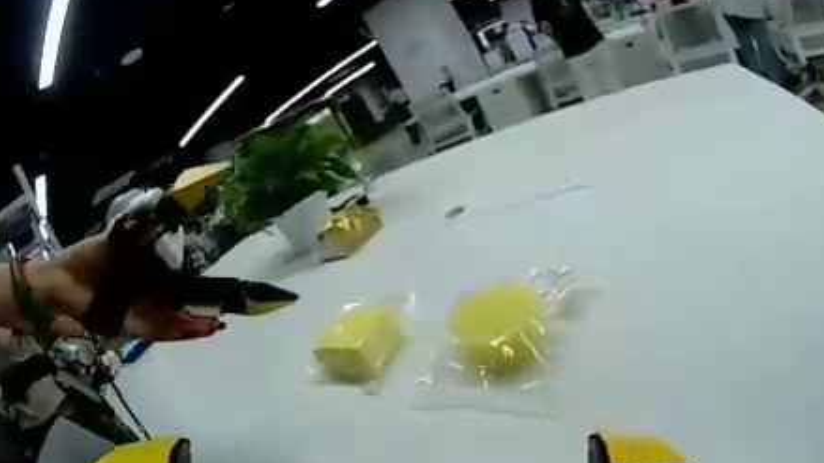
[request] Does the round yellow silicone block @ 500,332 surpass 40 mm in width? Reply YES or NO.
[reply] YES
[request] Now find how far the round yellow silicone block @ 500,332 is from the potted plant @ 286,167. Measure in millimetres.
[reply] around 775 mm
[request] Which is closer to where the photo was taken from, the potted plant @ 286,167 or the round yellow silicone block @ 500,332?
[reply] the round yellow silicone block
